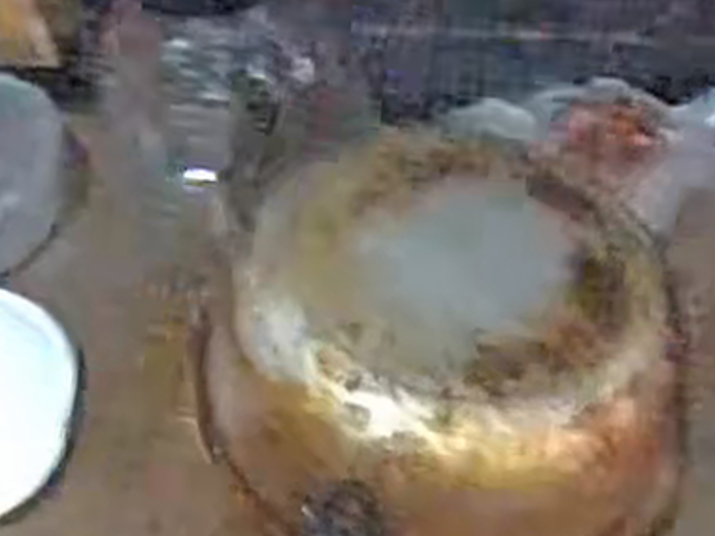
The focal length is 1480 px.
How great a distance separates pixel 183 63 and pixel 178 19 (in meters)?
0.019

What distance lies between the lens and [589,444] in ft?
1.620

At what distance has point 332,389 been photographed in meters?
0.493

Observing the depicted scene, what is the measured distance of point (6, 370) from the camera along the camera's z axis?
2.223ft

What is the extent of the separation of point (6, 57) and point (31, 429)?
195 millimetres

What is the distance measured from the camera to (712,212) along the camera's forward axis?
71.8 cm

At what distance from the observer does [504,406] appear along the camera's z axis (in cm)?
49.2

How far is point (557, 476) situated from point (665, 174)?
27.7 cm

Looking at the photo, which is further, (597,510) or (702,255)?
(702,255)

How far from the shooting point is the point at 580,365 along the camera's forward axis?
0.505 meters

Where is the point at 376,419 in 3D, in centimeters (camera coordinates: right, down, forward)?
(0.6, 5.0, 48.8)

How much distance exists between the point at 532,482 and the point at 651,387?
0.189 ft

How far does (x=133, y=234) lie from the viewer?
0.717m

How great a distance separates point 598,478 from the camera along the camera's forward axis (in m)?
0.499

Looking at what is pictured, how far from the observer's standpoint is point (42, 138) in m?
0.743

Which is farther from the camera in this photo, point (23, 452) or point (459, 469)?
point (23, 452)

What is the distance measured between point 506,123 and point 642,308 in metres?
0.227

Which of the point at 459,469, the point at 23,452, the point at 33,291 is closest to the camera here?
the point at 459,469

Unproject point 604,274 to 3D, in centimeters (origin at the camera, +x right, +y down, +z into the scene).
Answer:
(8.8, 0.2, 52.6)

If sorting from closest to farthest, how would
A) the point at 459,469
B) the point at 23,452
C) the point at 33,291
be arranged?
the point at 459,469 → the point at 23,452 → the point at 33,291

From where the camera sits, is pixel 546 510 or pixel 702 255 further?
pixel 702 255

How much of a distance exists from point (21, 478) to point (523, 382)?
25.7cm

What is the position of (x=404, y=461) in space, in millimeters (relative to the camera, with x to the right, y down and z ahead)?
(16, 64, 485)
